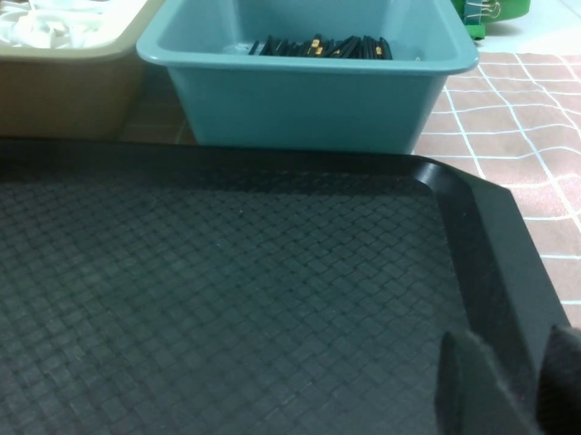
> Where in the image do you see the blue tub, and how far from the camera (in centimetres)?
(x=302, y=106), 40 cm
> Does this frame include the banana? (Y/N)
N
